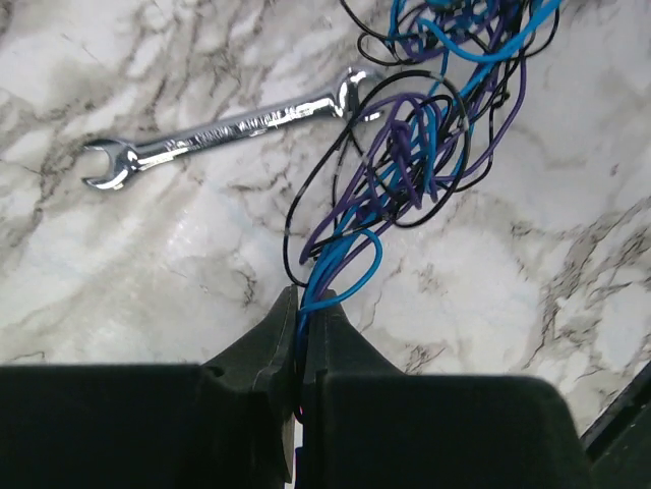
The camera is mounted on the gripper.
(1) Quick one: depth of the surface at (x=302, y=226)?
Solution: It's roughly 20.2 cm from the lens.
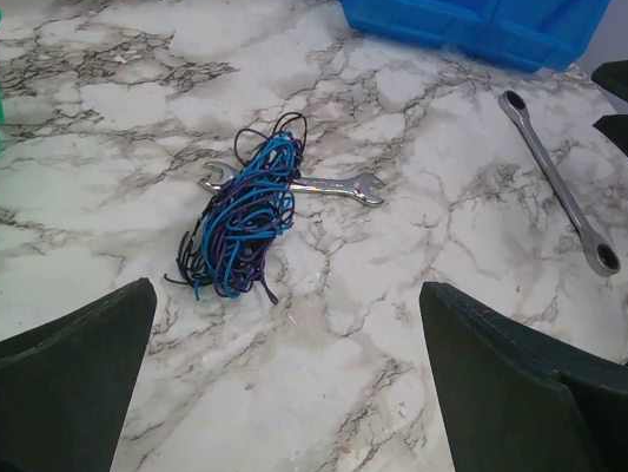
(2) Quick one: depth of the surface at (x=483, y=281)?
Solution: It's roughly 38.7 cm from the lens.
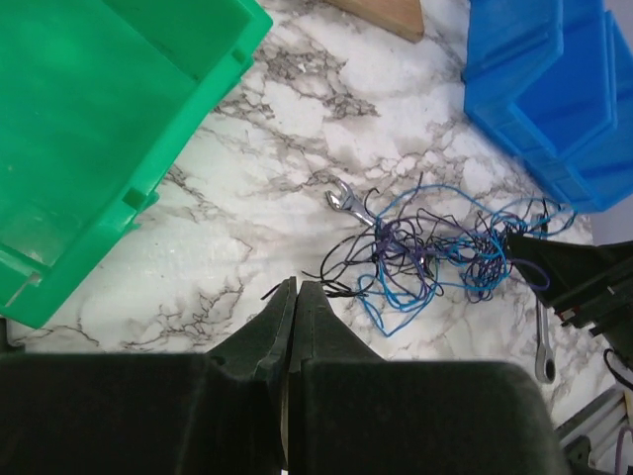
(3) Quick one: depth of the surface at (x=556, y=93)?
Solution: It's roughly 51.8 cm from the lens.
